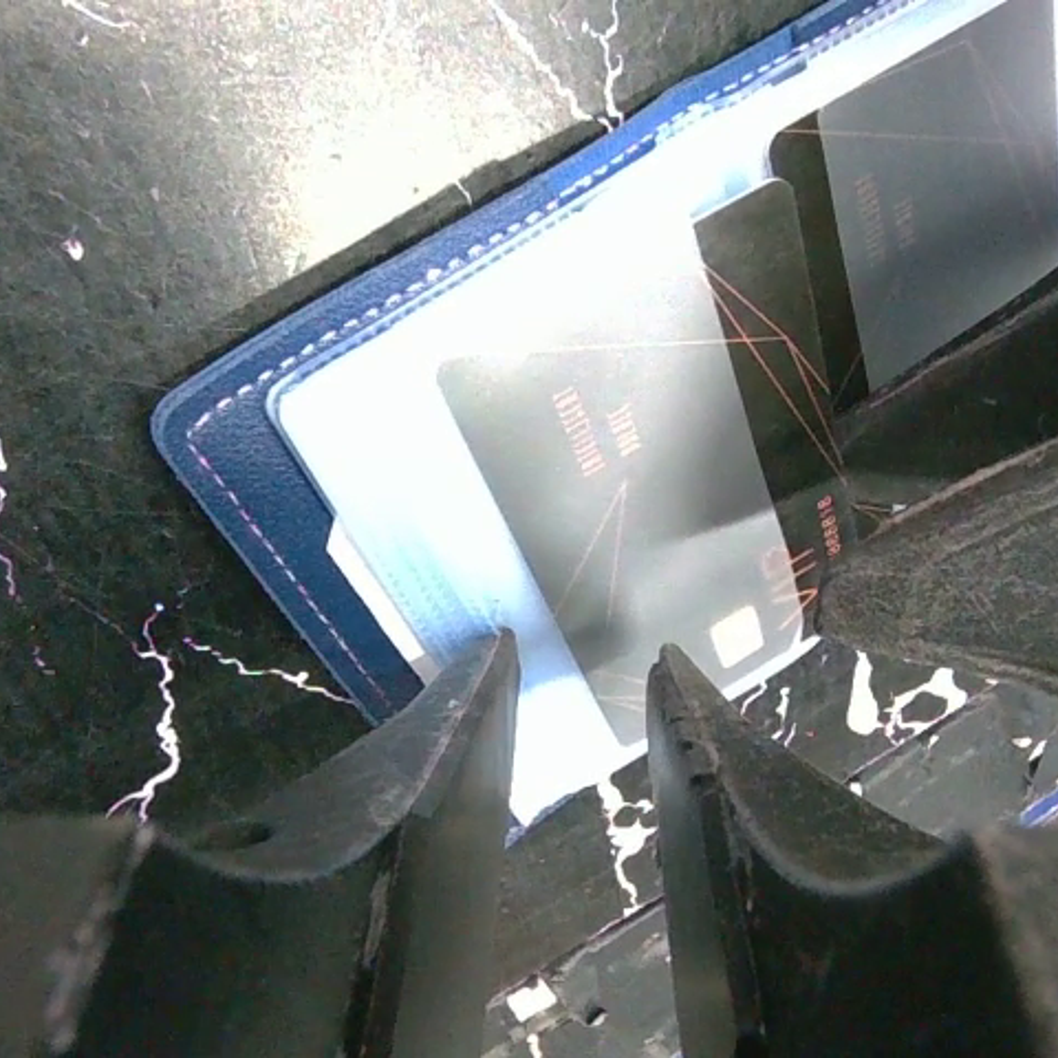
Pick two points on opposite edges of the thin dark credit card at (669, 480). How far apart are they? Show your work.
Real size ≈ 4.0 cm
Opposite edges: (524, 555), (752, 439)
Size in the image = √((752 − 524)² + (555 − 439)²) = 256 px
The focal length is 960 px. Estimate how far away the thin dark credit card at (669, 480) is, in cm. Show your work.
Depth = focal length × real size ÷ size in the image = 960 × 4.0 ÷ 256 = 15.0 cm
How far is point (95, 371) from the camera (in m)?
0.110
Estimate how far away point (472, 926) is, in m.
0.107
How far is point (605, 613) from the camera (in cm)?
15.3
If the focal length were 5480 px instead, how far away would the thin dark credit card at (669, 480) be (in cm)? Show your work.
Depth = focal length × real size ÷ size in the image = 5480 × 4.0 ÷ 256 = 85.6 cm
